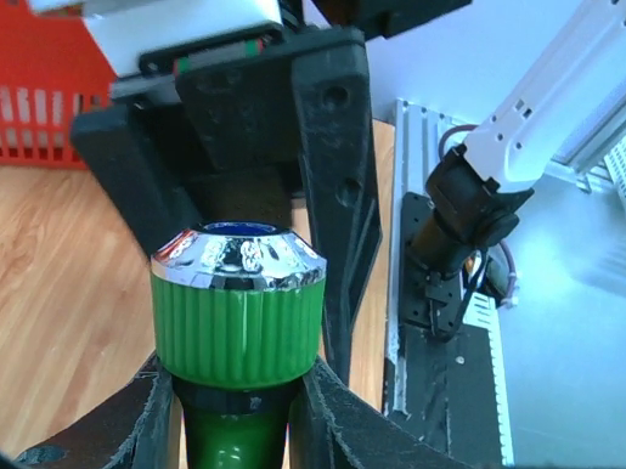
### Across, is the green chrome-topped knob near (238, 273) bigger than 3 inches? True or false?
False

